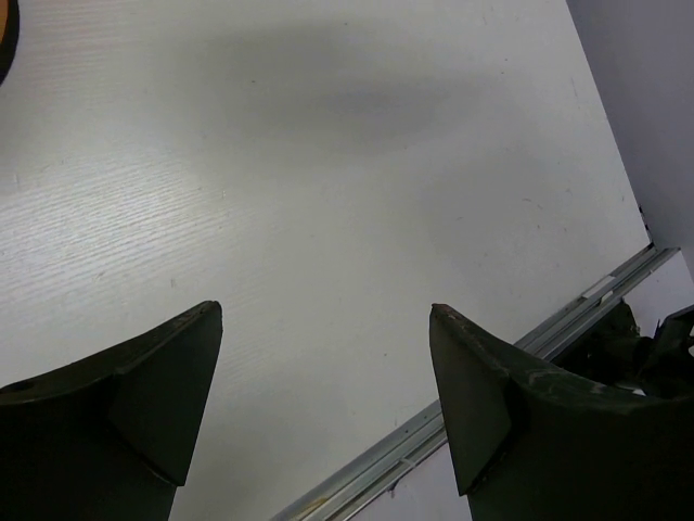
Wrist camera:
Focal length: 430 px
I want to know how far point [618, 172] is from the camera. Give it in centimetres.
About 61.9 centimeters
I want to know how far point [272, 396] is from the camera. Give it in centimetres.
About 34.7 centimeters
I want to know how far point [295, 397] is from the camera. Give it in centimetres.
About 35.6 centimeters
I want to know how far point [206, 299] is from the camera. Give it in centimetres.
About 33.2 centimeters
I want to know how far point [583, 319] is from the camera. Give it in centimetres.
About 54.0 centimeters
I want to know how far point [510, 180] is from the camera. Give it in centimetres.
About 50.9 centimeters
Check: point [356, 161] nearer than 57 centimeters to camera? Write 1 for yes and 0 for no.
1
